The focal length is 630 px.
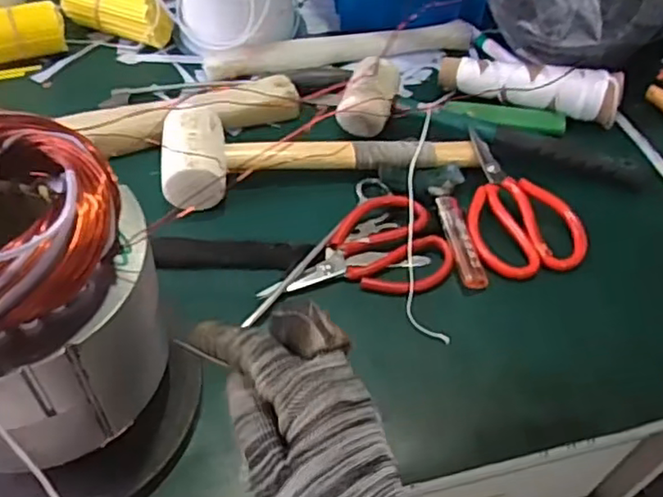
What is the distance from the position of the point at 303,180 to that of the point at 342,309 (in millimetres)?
146

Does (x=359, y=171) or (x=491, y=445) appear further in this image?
(x=359, y=171)

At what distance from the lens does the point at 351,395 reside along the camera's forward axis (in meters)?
0.274

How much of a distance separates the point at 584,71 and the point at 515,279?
243 millimetres

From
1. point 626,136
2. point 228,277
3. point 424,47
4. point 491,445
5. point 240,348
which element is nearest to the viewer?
point 240,348

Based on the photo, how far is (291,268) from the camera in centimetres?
50.3

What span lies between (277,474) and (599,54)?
53.5cm

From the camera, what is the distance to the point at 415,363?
1.546ft

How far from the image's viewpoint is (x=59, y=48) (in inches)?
26.70

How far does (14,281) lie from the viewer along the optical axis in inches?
10.45

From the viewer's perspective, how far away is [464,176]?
57.7 cm

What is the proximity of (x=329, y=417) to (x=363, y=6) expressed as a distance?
22.81 inches

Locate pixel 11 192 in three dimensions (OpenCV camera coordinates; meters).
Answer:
(-0.181, -0.032, 0.355)

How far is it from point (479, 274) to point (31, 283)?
1.111ft

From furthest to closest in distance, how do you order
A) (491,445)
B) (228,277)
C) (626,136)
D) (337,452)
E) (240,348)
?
(626,136) > (228,277) > (491,445) > (240,348) > (337,452)

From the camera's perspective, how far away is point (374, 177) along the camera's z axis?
579 mm

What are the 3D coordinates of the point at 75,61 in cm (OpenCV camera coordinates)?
(-27.4, -19.9, 68.1)

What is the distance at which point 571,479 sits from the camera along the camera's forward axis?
2.407ft

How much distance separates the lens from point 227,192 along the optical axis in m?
0.557

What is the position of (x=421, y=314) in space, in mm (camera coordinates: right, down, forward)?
(69, 51, 488)

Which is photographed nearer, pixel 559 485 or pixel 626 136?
pixel 626 136

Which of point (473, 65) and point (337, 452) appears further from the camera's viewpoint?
point (473, 65)

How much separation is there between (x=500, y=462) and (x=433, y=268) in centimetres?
15.9
